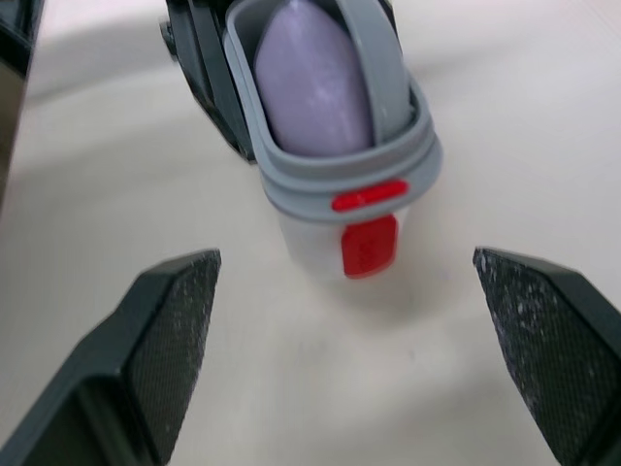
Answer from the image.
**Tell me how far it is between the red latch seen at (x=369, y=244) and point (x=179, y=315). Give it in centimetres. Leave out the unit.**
6.4

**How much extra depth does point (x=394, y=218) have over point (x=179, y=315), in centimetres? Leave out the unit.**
4.1

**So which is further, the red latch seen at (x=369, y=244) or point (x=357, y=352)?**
point (x=357, y=352)

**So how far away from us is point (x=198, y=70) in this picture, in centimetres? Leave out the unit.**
13.0

